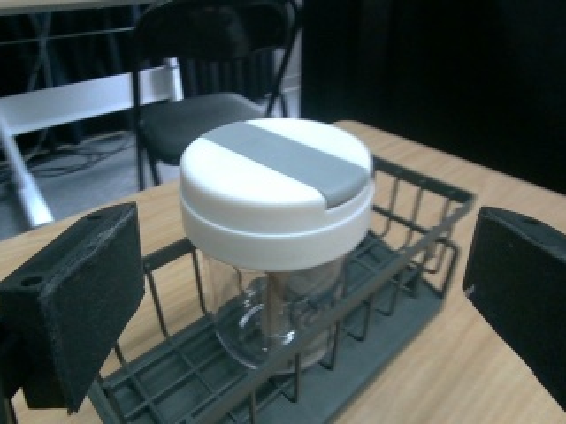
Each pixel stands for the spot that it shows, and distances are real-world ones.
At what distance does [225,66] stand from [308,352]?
2.173 meters

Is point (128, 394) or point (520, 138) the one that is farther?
point (520, 138)

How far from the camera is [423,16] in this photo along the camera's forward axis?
47.08 inches

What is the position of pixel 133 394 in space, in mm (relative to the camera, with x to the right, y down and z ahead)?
(-77, 94, 194)

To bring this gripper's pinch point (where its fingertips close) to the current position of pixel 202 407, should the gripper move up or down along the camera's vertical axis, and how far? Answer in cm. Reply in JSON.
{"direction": "down", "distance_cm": 8.7}

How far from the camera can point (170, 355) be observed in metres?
0.209

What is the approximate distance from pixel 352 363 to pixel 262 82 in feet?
7.557

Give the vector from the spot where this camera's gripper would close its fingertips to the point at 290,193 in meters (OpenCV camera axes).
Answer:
(-0.003, -0.014, 0.019)

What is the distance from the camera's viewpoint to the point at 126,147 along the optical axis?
1.897m

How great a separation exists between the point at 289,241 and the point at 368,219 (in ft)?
0.134

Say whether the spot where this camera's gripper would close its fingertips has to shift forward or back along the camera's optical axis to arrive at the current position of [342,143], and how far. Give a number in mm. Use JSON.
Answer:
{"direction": "forward", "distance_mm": 50}

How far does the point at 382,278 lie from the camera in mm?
187

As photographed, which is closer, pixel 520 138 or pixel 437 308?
pixel 437 308

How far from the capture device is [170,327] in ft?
0.927

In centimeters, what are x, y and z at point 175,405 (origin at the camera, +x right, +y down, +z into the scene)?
(-5.3, 9.6, 18.8)

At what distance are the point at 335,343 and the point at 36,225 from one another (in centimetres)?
144.0

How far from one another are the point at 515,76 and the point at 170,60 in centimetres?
134.5

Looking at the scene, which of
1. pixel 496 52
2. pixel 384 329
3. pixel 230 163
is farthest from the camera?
pixel 496 52

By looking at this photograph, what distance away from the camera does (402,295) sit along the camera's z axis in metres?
0.273

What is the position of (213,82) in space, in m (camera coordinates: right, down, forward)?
(-0.393, -0.728, 2.136)

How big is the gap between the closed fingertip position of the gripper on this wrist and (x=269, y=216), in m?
0.021

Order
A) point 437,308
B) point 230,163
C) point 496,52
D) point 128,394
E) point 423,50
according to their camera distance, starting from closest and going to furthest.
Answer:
point 230,163, point 128,394, point 437,308, point 496,52, point 423,50

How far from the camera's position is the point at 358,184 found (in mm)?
142

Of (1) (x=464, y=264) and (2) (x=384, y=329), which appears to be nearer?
(2) (x=384, y=329)

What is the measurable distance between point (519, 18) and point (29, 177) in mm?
1750

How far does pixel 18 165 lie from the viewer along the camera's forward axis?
146.2cm

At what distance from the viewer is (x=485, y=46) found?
1076 millimetres
